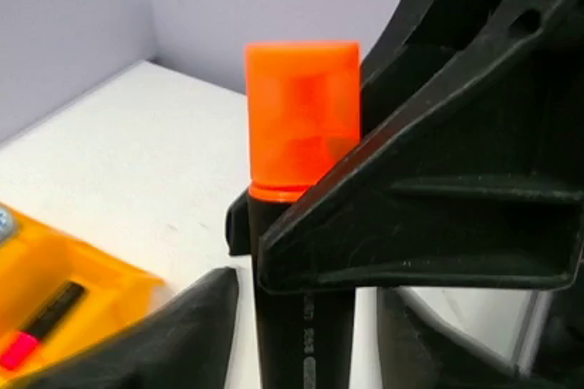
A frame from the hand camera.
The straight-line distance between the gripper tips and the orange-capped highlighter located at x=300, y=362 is 2.0 cm.
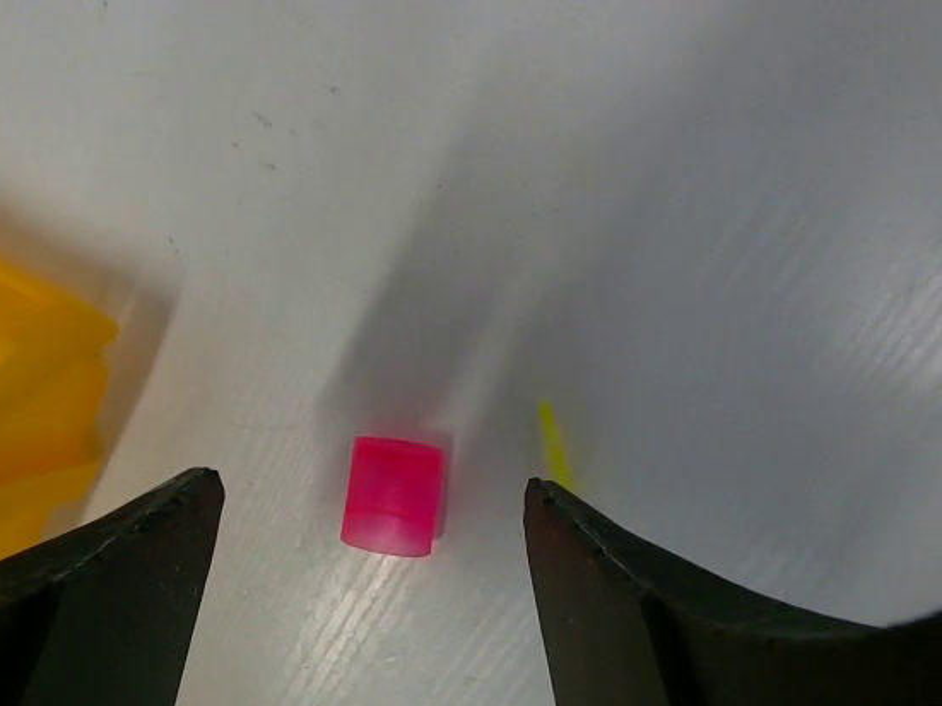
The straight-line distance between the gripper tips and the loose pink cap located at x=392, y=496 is 3.9 cm.
